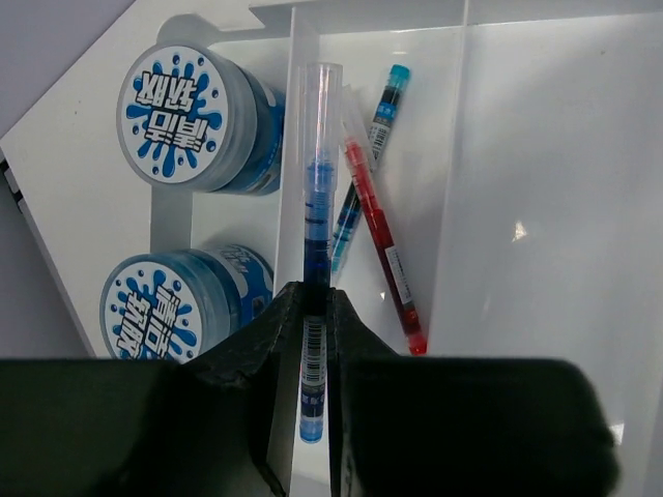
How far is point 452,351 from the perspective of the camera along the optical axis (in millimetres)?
211

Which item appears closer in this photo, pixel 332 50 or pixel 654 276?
pixel 654 276

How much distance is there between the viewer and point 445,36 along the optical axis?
0.199 meters

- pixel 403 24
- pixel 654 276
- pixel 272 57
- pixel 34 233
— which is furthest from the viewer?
pixel 34 233

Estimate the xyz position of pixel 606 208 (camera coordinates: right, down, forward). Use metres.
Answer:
(0.124, -0.020, 0.182)

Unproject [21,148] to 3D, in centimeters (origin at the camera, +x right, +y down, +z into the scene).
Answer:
(-24.1, -8.1, 31.3)

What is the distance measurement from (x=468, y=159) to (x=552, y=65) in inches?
2.16

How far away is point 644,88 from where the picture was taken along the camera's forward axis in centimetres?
17.4

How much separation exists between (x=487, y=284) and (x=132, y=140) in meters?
0.182

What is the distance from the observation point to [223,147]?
6.63 inches

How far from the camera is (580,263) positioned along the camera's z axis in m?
0.187

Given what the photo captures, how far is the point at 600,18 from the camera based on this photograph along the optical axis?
6.98 inches

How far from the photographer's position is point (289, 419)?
0.115m

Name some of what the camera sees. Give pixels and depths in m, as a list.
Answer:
- teal pen (375, 129): 0.210 m
- white divided tray (539, 207): 0.192 m
- red pen (383, 243): 0.208 m
- blue pen (318, 186): 0.133 m

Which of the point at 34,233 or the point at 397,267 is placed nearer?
the point at 397,267

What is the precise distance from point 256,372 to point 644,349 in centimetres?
19.0

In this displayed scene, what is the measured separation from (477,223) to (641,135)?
0.078 meters

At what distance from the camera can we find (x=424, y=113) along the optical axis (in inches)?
8.08
